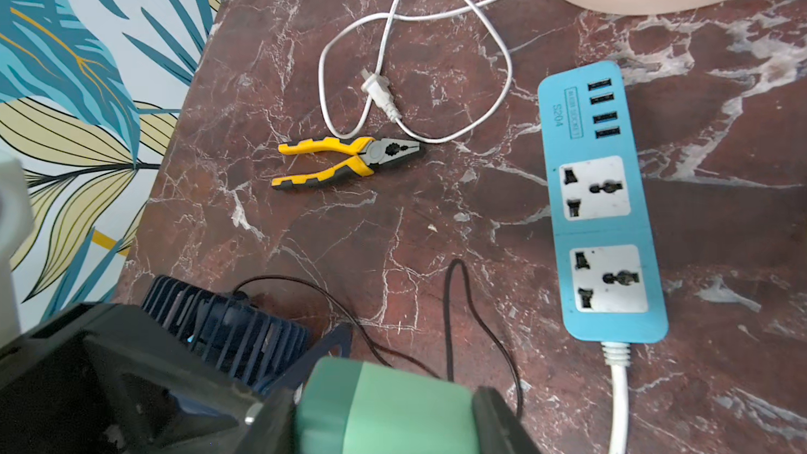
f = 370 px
(1) To help someone find the white plug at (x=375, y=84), should I tell them to look left of the light-blue power strip in the image?
A: yes
B: no
Solution: A: yes
(2) If a vertical line is drawn on the image halfway between the light-blue power strip and the white plug, is the light-blue power strip to its left or right?
A: left
B: right
Solution: B: right
(3) Suppose we store range-from-camera for the white plug and the light-blue power strip. Which gets the minimum of the two ranges, the white plug or the light-blue power strip?
A: the light-blue power strip
B: the white plug
Solution: A: the light-blue power strip
(4) In pixel coordinates where y counts downward from the top row, which of the light-blue power strip or the white plug has the smaller y value?
A: the light-blue power strip
B: the white plug
Solution: B: the white plug
(5) If this image loads line by line from the bottom up, which of the white plug or the light-blue power strip appears on screen first?
A: the light-blue power strip
B: the white plug
Solution: A: the light-blue power strip
